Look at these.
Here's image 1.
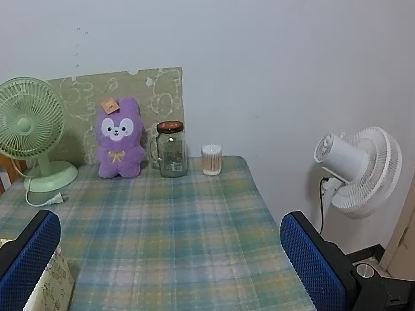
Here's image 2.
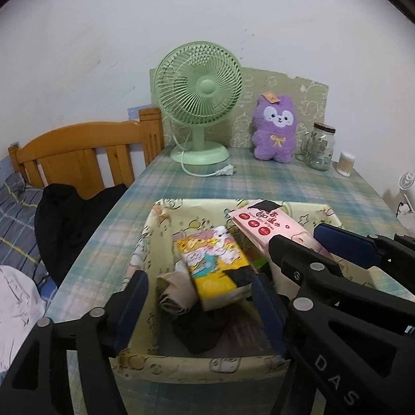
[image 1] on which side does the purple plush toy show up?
Left.
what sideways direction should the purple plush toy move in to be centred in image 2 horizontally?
Left.
